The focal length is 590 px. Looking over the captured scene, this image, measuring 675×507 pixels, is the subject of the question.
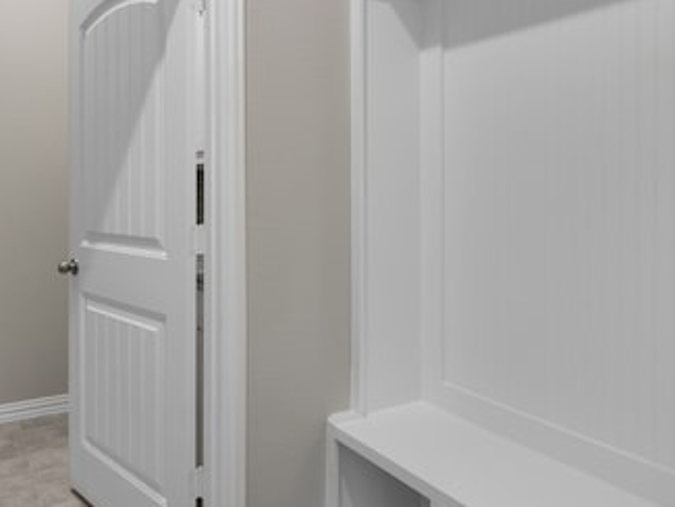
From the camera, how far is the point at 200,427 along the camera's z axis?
1.80 m

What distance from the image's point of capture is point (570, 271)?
5.33 feet

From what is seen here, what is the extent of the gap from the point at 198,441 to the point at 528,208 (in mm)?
1151

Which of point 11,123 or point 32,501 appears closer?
point 32,501

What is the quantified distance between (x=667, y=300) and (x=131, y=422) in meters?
1.51

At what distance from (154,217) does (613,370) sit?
1253 mm

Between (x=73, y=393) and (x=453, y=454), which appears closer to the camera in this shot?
(x=453, y=454)

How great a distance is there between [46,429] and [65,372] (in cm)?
30

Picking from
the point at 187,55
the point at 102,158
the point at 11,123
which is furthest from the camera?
the point at 11,123

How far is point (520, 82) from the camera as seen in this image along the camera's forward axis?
1657 mm

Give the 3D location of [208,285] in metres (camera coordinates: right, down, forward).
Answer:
(-0.36, 0.09, 1.60)

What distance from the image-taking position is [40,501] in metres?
2.13

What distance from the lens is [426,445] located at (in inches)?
67.6

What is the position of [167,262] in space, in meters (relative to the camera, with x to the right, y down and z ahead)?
(-0.51, 0.03, 1.69)

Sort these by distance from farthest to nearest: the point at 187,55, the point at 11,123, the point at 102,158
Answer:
the point at 11,123, the point at 102,158, the point at 187,55

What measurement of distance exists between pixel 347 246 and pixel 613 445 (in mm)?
805

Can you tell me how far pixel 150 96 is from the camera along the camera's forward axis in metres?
1.70

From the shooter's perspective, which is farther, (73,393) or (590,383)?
(73,393)

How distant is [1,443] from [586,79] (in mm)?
2708

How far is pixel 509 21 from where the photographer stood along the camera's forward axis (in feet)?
5.45

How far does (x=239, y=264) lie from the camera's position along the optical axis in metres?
1.59

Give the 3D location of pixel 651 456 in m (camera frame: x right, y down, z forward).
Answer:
(0.67, 0.44, 1.51)

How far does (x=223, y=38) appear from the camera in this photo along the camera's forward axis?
4.93 feet
